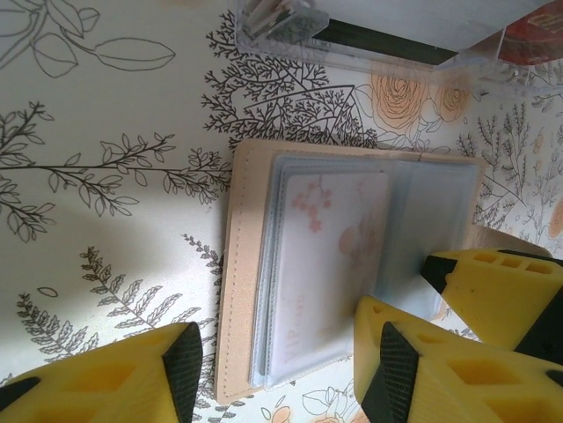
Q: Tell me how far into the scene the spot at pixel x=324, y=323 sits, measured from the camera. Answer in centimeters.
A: Roughly 15.1 centimeters from the viewpoint.
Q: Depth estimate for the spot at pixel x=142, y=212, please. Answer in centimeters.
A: Roughly 10.4 centimeters.
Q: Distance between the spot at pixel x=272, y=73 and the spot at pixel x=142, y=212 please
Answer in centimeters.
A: My estimate is 6.2 centimeters.
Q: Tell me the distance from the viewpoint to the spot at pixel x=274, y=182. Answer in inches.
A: Around 4.7 inches.
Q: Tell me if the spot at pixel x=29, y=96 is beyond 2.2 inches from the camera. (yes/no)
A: Yes
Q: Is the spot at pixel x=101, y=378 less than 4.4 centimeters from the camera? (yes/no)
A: No
